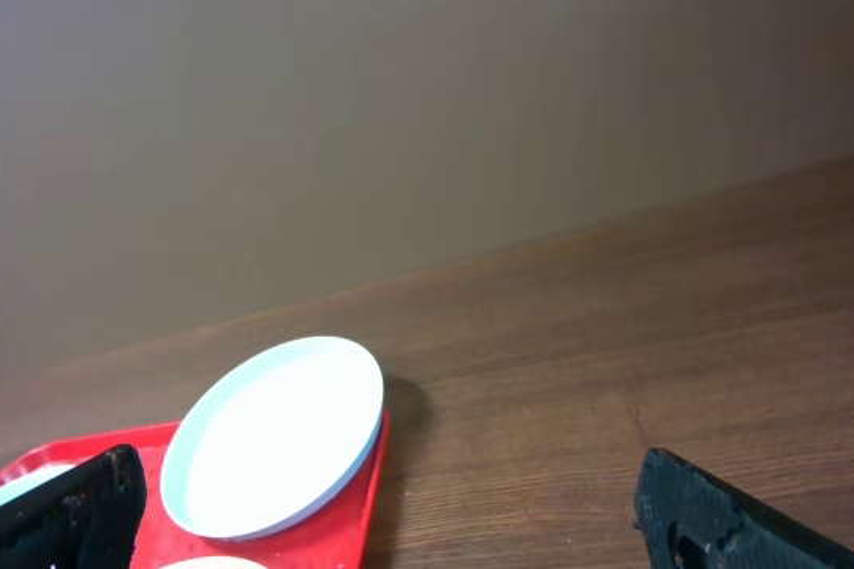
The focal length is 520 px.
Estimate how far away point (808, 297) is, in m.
0.368
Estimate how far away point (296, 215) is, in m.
0.612
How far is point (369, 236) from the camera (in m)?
0.617
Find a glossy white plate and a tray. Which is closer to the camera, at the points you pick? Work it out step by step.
Glossy white plate: pixel (277, 432), depth ≈ 41.6 cm
Tray: pixel (323, 542), depth ≈ 31.2 cm
Comparison: 31.2 < 41.6
Closer: tray
